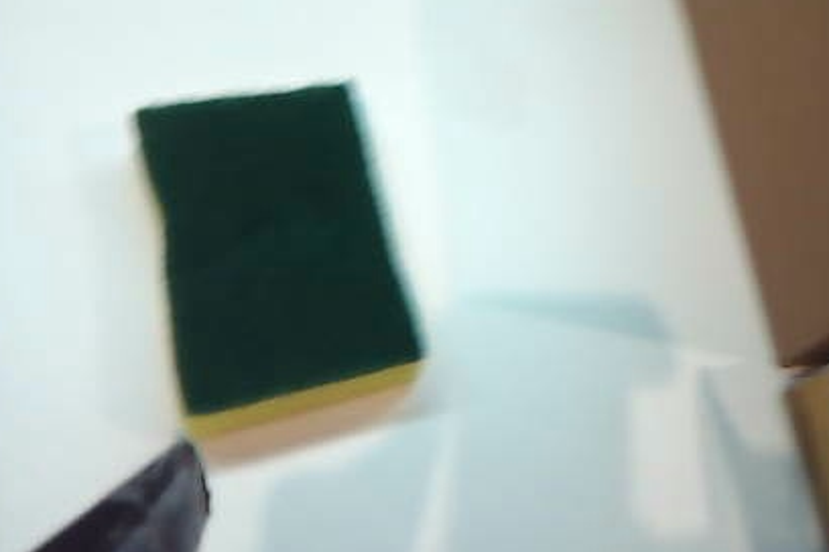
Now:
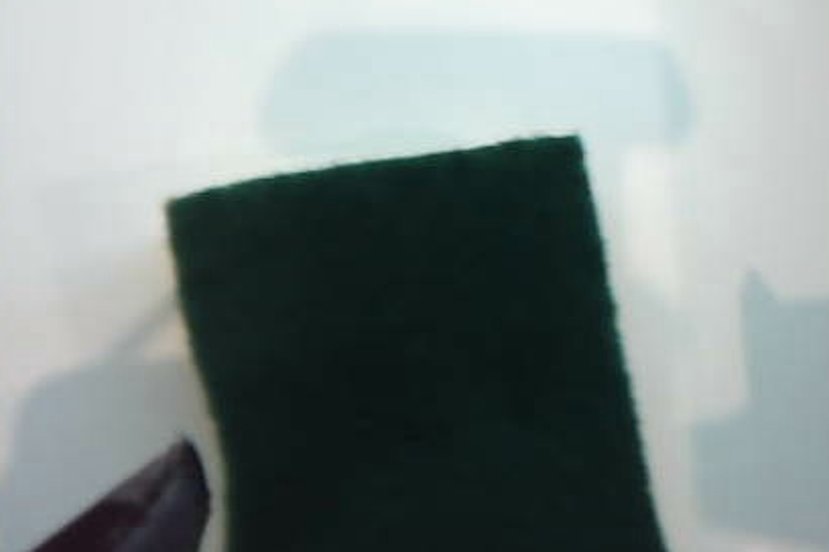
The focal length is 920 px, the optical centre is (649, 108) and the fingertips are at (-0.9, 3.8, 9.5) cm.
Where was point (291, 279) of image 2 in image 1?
[193, 145]
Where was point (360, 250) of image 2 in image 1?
[228, 134]
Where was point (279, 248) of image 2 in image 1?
[187, 131]
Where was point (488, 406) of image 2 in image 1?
[298, 207]
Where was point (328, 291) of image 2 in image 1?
[212, 151]
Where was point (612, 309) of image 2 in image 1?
[364, 164]
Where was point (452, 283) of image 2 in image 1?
[277, 150]
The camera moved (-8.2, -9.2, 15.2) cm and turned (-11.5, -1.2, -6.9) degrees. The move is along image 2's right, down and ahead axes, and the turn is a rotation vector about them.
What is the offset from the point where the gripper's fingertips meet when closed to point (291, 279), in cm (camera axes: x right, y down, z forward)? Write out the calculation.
Match in image 1: (193, 145)
Lens distortion: small
Corrected for the turn = (193, 145) rotated by (11.5, 1.2, 6.9) degrees = (219, -95)
Disparity in y = -95 - 279 = -374 px
Pixels from centre = -95 - 108 = -203 px
Depth = (focal length * move down - pixels from centre * move ahead) / disparity = (920 * (-9.2) - (-203) * 15.2) / (-374) = (-8464 - (-3085.6)) / (-374) = -5378.4 / (-374) = 14.4 cm
Right of the camera = (x - centre x) * depth / focal length = (291 - 649) * 14.4 / 920 = -5.6 cm
Down from the camera = (y - centre y) * depth / focal length = (279 - 108) * 14.4 / 920 = 2.7 cm
From the fingertips = (right, down, depth) - fingertips = (-5.6, 2.7, 14.4) - (-0.9, 3.8, 9.5) = (-4.7, -1.1, 4.9) cm
If I closed now, would that point be between the fingertips? no
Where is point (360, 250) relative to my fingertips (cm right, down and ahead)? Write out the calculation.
Match in image 1: (228, 134)
Lens distortion: small
Corrected for the turn = (228, 134) rotated by (11.5, 1.2, 6.9) degrees = (254, -102)
Disparity in y = -102 - 250 = -352 px
Pixels from centre = -102 - 108 = -210 px
Depth = (focal length * move down - pixels from centre * move ahead) / disparity = (920 * (-9.2) - (-210) * 15.2) / (-352) = (-8464 - (-3192)) / (-352) = -5272 / (-352) = 15.0 cm
Right of the camera = (x - centre x) * depth / focal length = (360 - 649) * 15.0 / 920 = -4.7 cm
Down from the camera = (y - centre y) * depth / focal length = (250 - 108) * 15.0 / 920 = 2.3 cm
From the fingertips = (right, down, depth) - fingertips = (-4.7, 2.3, 15.0) - (-0.9, 3.8, 9.5) = (-3.8, -1.5, 5.5) cm
If I closed now, would that point be between the fingertips? no
